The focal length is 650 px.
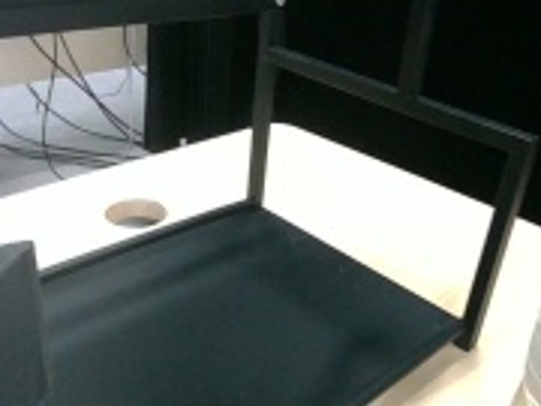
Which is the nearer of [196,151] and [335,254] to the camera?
[335,254]

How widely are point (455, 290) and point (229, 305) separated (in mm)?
162

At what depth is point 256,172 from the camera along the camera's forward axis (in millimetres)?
489

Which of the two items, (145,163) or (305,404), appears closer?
(305,404)

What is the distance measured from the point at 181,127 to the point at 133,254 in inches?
48.30

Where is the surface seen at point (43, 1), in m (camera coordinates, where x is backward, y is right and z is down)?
(-0.302, -0.102, -0.091)

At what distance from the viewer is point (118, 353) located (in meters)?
0.360

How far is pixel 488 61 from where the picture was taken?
3.431 ft

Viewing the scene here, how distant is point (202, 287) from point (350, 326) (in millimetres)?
97

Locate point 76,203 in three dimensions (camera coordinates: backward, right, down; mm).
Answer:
(-534, -155, 0)

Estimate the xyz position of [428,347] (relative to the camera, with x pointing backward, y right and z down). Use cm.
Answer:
(-36.6, 9.0, 8.2)

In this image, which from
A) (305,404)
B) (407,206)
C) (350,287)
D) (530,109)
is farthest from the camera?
(530,109)

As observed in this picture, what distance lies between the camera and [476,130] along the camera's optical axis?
1.138 feet

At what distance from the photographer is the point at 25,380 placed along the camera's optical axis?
0.287 feet

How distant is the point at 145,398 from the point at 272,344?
0.079 metres

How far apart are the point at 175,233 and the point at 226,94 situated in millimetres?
1083

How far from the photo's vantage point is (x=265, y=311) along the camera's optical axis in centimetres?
40.0

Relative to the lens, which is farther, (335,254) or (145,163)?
(145,163)

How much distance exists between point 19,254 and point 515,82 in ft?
3.418

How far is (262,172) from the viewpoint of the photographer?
0.490m

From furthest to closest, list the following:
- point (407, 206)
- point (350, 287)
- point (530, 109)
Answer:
point (530, 109) > point (407, 206) > point (350, 287)

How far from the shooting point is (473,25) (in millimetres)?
1053

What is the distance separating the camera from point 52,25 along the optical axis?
0.311m
